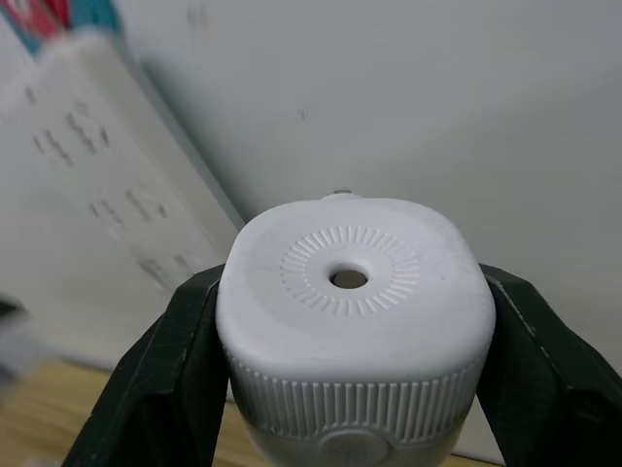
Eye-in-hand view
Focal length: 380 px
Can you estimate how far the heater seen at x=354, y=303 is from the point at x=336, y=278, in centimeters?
1.3
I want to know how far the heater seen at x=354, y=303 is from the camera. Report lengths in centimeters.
7.3
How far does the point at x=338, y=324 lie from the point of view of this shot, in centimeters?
6.8
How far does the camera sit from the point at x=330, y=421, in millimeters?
66
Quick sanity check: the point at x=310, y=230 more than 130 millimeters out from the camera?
No.
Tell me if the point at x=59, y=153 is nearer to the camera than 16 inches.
Yes.
